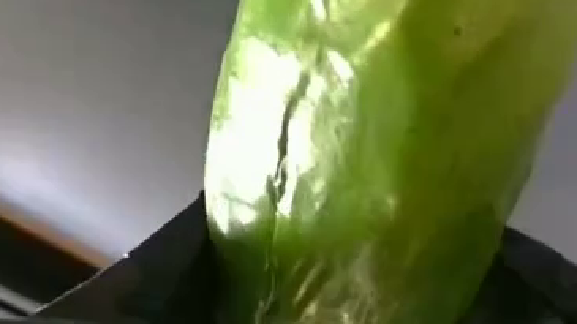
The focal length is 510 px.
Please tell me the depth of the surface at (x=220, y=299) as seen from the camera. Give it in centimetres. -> Its depth is about 8.3 centimetres.
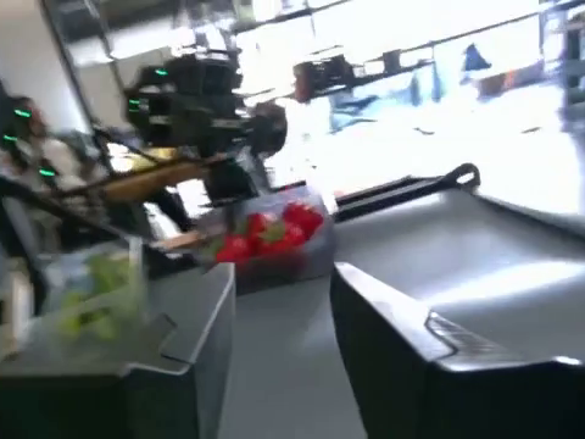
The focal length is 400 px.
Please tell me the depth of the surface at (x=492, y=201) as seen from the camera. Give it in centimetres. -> Its depth is about 66.6 centimetres.
